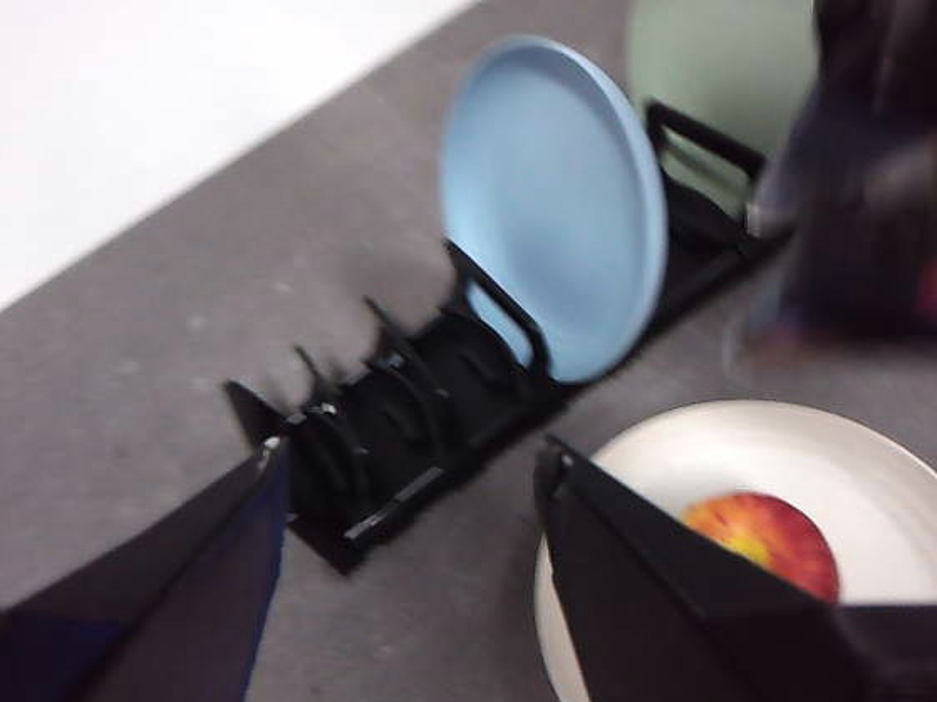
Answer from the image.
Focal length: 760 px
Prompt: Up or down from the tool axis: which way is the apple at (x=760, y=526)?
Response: Down

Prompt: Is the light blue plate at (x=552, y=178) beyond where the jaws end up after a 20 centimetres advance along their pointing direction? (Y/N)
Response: Y

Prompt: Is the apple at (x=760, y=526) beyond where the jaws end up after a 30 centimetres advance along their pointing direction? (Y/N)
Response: N

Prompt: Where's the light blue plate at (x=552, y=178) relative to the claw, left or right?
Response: Right

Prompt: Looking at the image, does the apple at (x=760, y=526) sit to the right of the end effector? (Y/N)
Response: Y

